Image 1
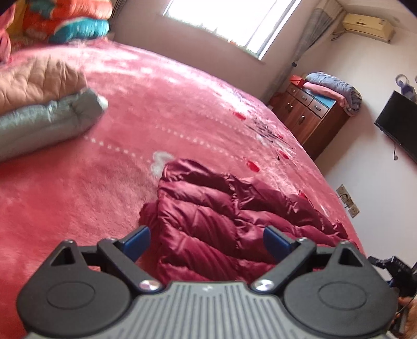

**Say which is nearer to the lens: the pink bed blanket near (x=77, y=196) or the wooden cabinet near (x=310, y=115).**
The pink bed blanket

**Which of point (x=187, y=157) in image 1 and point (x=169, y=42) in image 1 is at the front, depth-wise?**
Point (x=187, y=157) in image 1

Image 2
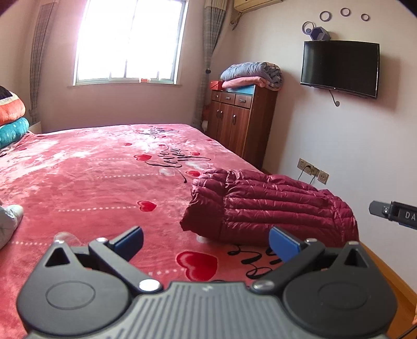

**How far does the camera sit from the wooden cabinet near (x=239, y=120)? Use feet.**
6 feet

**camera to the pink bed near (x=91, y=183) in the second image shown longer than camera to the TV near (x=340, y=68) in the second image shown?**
No

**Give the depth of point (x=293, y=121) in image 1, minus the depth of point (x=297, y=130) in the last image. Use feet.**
1 foot

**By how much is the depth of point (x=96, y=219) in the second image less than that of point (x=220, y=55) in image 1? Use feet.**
5 feet

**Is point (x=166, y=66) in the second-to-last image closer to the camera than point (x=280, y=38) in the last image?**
Yes

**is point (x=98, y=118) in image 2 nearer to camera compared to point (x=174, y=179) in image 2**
No

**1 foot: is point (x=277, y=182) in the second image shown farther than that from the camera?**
Yes

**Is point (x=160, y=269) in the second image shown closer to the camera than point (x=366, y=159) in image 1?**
Yes

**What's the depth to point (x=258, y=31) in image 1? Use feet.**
6 feet

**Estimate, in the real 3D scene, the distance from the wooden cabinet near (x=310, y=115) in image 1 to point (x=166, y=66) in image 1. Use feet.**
5 feet

